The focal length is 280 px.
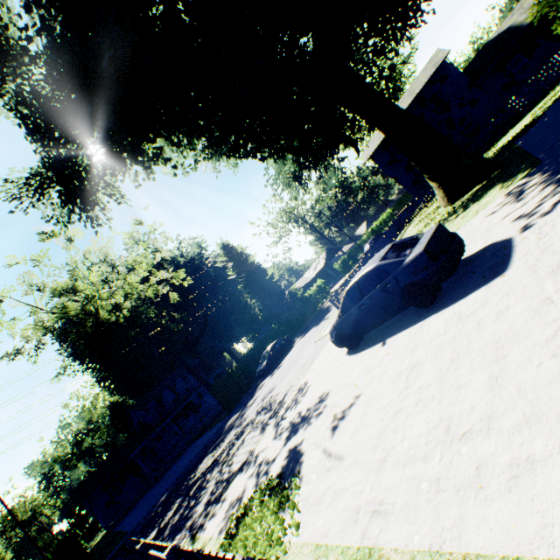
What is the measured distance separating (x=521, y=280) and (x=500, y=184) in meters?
7.99

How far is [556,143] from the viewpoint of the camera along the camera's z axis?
8.48 meters

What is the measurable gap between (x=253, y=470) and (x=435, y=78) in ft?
111

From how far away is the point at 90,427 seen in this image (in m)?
66.8

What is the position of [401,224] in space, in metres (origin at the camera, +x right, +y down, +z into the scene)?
(11.82, -5.42, 27.31)

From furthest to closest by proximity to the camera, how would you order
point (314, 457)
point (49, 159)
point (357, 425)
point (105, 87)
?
point (105, 87) → point (49, 159) → point (314, 457) → point (357, 425)

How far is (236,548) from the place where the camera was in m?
5.01

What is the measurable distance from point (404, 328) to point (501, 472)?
180 inches

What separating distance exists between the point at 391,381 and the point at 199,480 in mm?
11669

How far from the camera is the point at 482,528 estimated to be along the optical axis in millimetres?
2160

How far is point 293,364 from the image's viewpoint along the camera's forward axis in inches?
672

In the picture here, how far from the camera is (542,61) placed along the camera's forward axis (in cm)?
2233

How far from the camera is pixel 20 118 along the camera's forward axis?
12.3 meters

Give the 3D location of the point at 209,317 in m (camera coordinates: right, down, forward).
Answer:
(-15.97, 8.43, 63.47)

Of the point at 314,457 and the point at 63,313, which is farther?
the point at 63,313

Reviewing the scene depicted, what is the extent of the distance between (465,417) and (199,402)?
46.3m

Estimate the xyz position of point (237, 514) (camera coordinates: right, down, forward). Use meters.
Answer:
(-0.93, 5.13, 6.13)

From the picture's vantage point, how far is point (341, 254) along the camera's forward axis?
79812 mm

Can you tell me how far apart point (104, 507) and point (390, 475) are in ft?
141

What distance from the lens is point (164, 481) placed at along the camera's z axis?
26.5 meters

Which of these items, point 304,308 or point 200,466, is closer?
point 200,466

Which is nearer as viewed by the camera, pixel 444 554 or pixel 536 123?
pixel 444 554

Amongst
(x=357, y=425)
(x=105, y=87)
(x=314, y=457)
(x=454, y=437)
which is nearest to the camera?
(x=454, y=437)
